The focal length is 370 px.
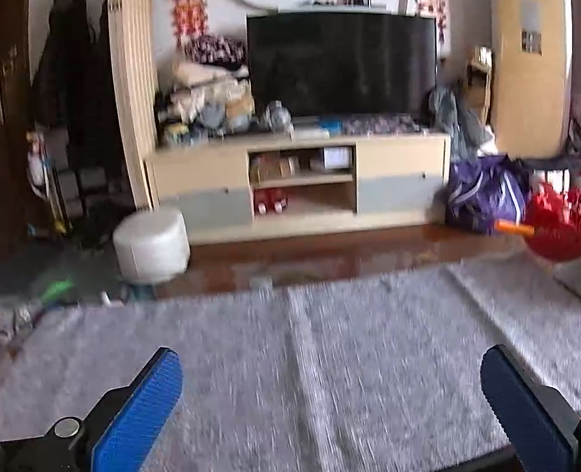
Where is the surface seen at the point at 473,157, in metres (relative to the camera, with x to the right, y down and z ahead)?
(0.986, -0.439, 1.793)

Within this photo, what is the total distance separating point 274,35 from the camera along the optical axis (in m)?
1.788

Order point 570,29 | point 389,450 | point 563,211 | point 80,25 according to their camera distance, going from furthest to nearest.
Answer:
point 80,25, point 570,29, point 563,211, point 389,450

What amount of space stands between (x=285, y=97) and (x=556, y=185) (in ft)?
5.104

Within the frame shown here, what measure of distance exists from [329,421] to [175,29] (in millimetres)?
2164

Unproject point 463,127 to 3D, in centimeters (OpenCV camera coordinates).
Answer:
(92.9, -60.6, 179.4)

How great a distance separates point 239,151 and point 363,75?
85.4cm

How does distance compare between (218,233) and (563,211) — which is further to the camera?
(218,233)

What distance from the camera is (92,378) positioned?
1.537 feet

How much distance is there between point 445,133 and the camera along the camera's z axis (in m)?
1.701

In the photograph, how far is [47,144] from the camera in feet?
6.152

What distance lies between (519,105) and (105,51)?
236.1 centimetres

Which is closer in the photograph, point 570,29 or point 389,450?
point 389,450

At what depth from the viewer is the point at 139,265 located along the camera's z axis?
1.353 m

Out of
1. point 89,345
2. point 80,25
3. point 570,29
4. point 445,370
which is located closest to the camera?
point 445,370

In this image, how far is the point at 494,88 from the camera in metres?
1.778

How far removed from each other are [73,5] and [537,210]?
2.439 metres

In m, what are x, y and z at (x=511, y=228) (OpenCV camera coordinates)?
(0.449, -0.017, 0.656)

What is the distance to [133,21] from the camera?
4.691ft

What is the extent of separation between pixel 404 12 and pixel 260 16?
87.3 cm

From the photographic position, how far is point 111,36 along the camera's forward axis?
1318mm

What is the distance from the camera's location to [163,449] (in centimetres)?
36.0

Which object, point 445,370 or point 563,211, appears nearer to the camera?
point 445,370
